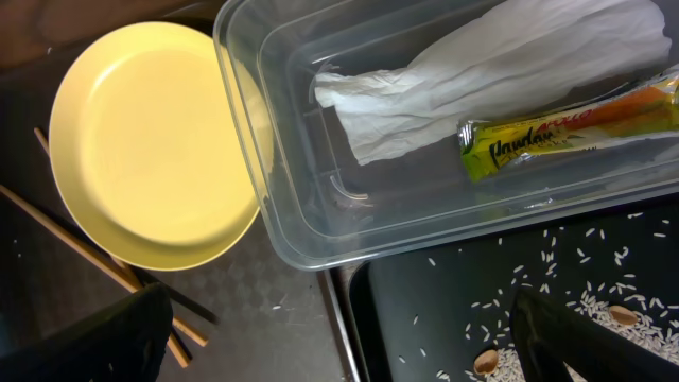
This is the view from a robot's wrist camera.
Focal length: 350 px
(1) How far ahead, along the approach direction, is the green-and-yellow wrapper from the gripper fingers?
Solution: Approximately 5.2in
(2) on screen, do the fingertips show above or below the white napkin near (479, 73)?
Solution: Below
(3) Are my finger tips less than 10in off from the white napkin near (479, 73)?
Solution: Yes
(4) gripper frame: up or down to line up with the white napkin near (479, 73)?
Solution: Up
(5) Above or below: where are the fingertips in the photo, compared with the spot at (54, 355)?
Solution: Above
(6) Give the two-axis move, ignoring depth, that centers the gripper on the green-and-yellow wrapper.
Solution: Right: 5.6in, then up: 0.8in
